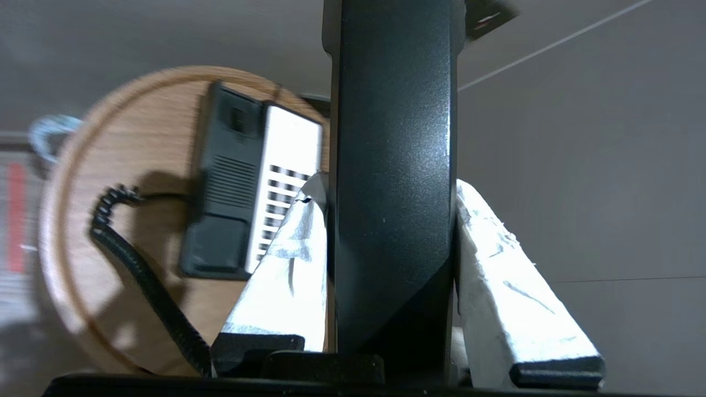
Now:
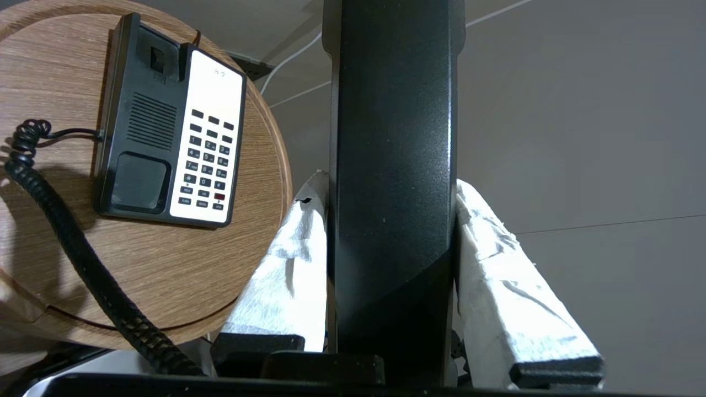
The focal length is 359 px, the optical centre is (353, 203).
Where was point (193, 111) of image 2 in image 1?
[271, 167]
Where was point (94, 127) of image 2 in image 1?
[183, 189]
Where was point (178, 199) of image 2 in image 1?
[256, 256]
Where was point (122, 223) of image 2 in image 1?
[205, 281]
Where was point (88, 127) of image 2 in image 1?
[178, 190]
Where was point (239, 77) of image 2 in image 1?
[316, 126]
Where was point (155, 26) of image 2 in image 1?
[239, 86]
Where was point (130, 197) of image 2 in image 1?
[212, 256]
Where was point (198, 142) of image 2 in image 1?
[276, 197]
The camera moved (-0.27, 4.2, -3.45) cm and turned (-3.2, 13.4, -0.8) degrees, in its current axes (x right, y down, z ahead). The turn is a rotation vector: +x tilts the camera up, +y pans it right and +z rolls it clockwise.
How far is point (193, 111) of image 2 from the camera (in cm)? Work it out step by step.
Same point in image 1: (271, 167)
Lens distortion: small
Corrected for the turn = (271, 167) rotated by (3.2, -13.4, 0.8) degrees = (175, 141)
Shift in y = 141 - 111 = 30 px
Pixels from centre = 141 - 203 = -62 px
Depth = (focal length * move down - pixels from centre * move ahead) / shift = (359 * 4.2 - (-62) * (-3.45)) / 30 = (1507.8 - 213.9) / 30 = 1293.9 / 30 = 43.1 cm
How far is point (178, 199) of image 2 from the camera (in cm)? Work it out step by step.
Same point in image 1: (256, 256)
Lens distortion: small
Corrected for the turn = (256, 256) rotated by (3.2, -13.4, 0.8) degrees = (158, 238)
Shift in y = 238 - 199 = 39 px
Pixels from centre = 238 - 203 = 35 px
Depth = (focal length * move down - pixels from centre * move ahead) / shift = (359 * 4.2 - 35 * (-3.45)) / 39 = (1507.8 - (-120.75)) / 39 = 1628.55 / 39 = 41.8 cm
